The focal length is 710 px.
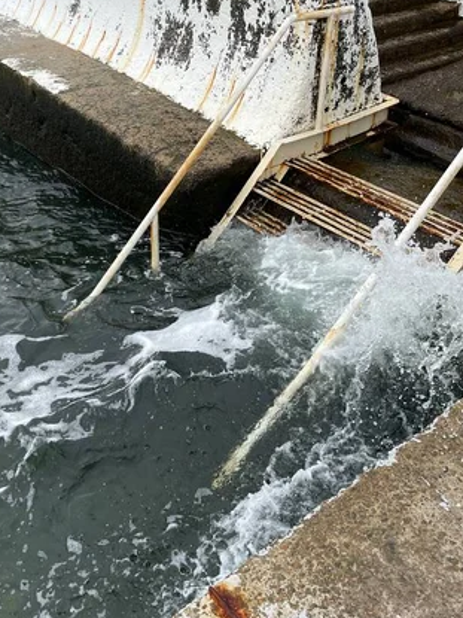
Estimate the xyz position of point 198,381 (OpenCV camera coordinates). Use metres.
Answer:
(-0.19, 0.43, 4.18)

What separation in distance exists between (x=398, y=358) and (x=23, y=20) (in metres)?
6.12

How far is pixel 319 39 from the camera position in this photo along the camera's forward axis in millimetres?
4964

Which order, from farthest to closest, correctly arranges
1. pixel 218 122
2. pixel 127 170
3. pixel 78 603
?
pixel 127 170 → pixel 218 122 → pixel 78 603

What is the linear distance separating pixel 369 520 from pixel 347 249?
8.82 ft

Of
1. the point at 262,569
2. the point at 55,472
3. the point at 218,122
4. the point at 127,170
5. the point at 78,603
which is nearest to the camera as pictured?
the point at 262,569

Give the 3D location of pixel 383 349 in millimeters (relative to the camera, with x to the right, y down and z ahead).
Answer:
(870, 228, 4088)

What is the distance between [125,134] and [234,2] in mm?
1339

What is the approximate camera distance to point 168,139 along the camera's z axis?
5217mm

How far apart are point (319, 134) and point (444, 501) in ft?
11.8

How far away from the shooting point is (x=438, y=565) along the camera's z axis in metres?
2.14

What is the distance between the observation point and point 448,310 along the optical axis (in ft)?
13.5

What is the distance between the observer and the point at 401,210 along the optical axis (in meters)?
4.76

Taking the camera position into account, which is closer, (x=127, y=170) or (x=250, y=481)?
(x=250, y=481)

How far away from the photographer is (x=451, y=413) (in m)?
2.66

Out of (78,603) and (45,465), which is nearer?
(78,603)

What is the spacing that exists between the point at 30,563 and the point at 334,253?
2.67m

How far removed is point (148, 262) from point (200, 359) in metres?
1.13

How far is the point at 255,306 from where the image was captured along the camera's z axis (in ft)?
15.3

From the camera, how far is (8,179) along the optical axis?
20.7 feet

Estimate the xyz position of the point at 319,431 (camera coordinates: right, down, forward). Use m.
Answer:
(0.46, 0.64, 3.76)

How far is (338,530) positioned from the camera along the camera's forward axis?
2.24 m

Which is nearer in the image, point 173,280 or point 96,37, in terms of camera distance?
point 173,280
